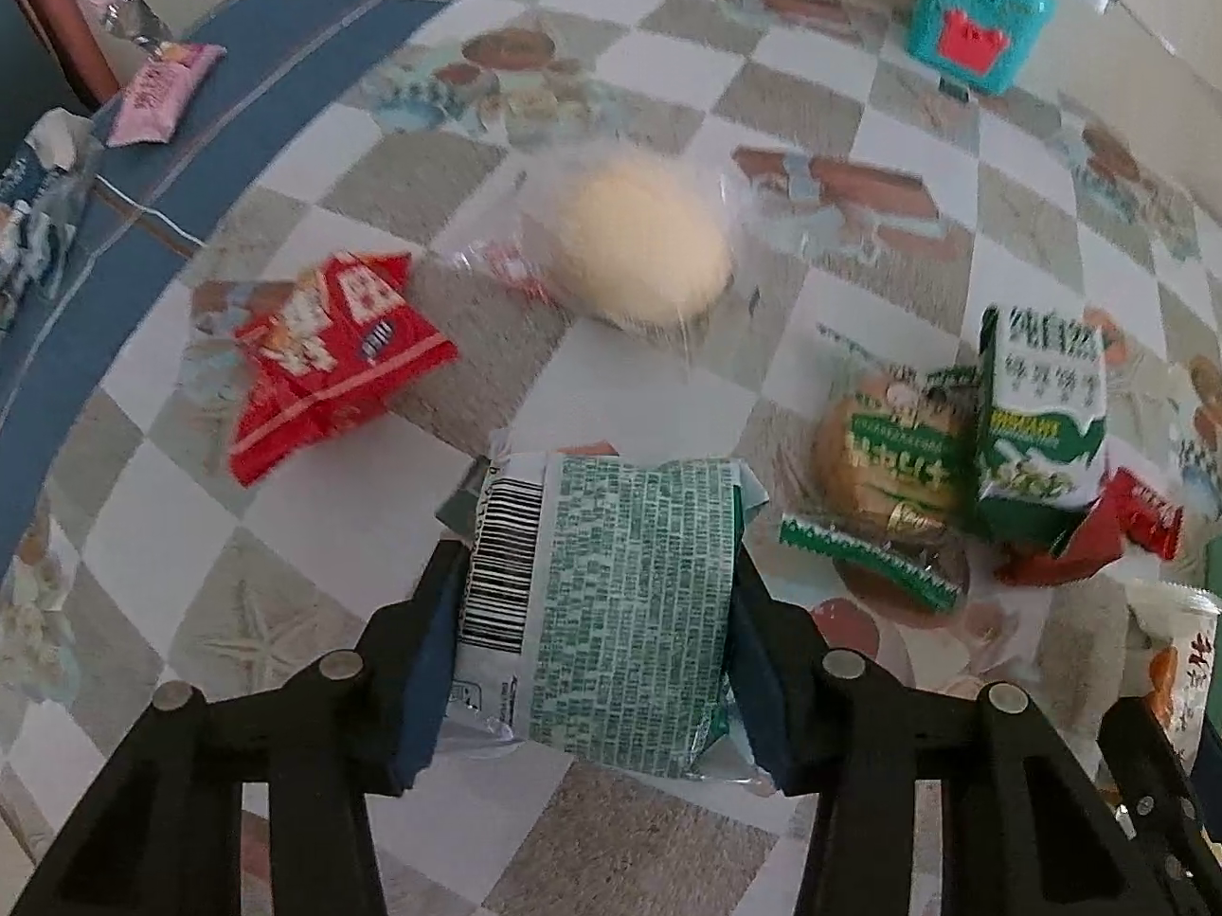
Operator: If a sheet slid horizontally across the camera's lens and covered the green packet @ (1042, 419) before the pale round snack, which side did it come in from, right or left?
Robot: right
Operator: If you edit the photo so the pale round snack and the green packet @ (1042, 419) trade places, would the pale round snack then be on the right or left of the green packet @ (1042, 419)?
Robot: right
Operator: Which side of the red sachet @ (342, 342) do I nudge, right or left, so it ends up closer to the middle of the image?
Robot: left
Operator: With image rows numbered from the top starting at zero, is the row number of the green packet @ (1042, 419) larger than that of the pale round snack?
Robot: yes
